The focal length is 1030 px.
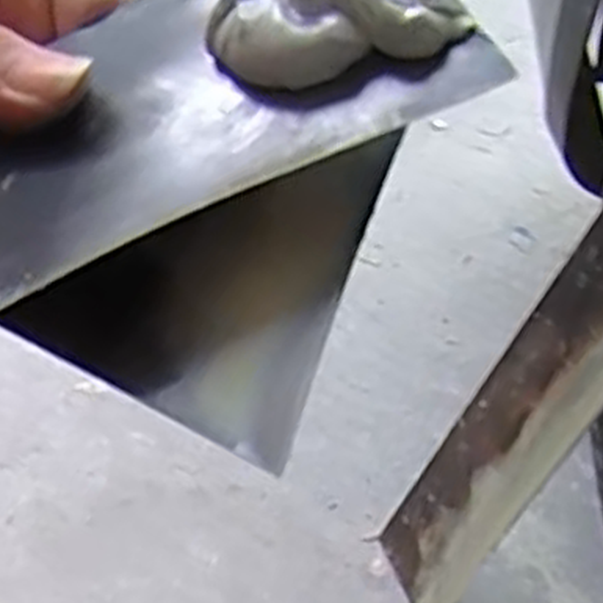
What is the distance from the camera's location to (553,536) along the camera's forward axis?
0.800 meters

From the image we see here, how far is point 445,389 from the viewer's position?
3.010 ft

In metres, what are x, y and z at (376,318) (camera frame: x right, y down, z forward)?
(0.073, 0.017, 0.990)

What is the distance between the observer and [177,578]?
78.0 cm

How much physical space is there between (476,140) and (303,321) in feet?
3.428

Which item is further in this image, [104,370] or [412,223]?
[412,223]

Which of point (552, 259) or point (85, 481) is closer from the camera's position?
point (85, 481)

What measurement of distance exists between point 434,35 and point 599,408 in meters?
0.470

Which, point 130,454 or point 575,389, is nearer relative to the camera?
point 575,389

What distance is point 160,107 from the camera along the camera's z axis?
0.714 feet

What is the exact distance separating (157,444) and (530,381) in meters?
0.341

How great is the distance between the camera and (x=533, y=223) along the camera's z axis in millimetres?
1102

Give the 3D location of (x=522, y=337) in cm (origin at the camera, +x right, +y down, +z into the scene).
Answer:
(14.7, 2.4, 68.0)

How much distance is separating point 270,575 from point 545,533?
21.5 centimetres

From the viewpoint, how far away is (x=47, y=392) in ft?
2.934

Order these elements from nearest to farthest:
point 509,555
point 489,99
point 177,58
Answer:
point 177,58, point 509,555, point 489,99

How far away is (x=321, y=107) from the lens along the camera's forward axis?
0.671 feet

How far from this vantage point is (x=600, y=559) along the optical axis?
0.780 m

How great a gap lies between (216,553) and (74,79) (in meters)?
0.627

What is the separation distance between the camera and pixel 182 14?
23.0cm

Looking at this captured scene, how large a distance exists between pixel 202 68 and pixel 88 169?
33 mm

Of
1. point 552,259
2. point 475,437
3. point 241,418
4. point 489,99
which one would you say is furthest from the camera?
point 489,99

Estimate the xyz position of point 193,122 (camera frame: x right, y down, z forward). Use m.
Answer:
(-0.022, -0.037, 0.211)
